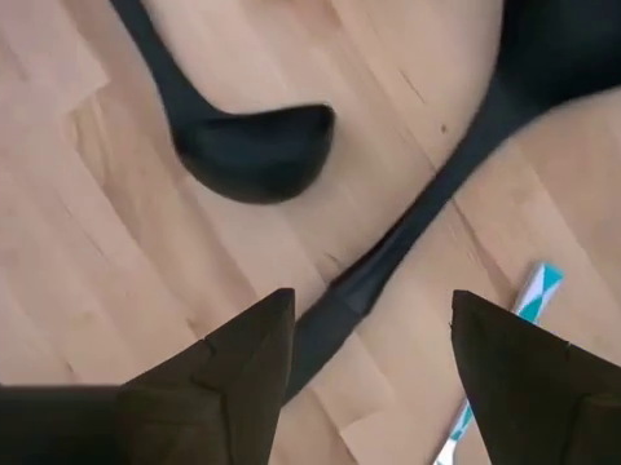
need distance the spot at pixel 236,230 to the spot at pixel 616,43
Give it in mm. 228 millimeters or so.
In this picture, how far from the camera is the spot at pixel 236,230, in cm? I'd say 27.0 centimeters.
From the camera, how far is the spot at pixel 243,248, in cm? That's 27.0 centimeters.
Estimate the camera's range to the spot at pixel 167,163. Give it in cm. Somewhere near 27.5 centimeters.
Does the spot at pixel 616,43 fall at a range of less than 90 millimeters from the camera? no
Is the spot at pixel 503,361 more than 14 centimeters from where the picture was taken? no
